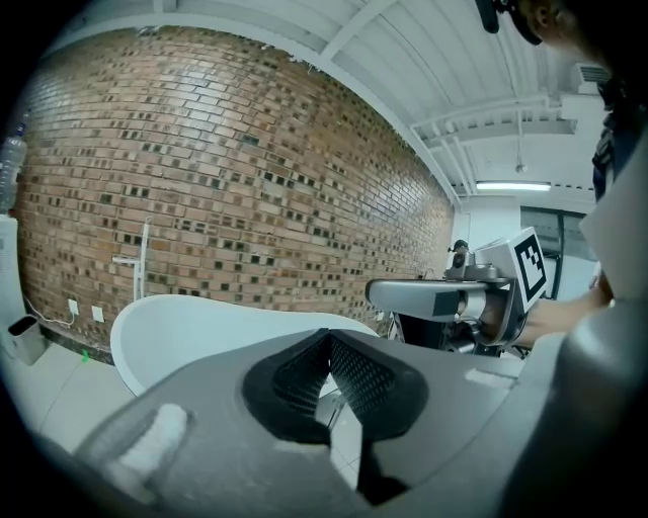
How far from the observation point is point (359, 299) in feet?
4.431

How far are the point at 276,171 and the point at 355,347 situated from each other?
0.957m

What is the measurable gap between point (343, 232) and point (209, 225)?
0.864 m

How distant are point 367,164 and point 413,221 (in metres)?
0.939

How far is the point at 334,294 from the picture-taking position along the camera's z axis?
1.180m

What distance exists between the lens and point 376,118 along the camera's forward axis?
1.131 metres

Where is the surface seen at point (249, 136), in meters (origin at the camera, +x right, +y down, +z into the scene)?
(-0.437, -0.680, 0.672)

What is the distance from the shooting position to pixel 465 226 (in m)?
2.471

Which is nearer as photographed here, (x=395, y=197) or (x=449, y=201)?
(x=395, y=197)

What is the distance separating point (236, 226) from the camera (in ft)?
2.423

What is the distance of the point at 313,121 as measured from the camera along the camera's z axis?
0.844m

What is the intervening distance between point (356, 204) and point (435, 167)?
5.499 feet

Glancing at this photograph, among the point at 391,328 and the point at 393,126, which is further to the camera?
the point at 391,328

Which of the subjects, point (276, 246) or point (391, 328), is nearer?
point (276, 246)

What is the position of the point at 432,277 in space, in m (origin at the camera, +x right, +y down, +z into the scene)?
(1.801, 0.360, 2.302)

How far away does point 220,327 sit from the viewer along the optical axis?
65.8cm

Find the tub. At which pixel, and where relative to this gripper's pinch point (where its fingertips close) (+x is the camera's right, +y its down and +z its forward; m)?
(201, 325), offset (-0.627, 0.286, 0.483)

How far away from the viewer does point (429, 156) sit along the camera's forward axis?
156.5 cm
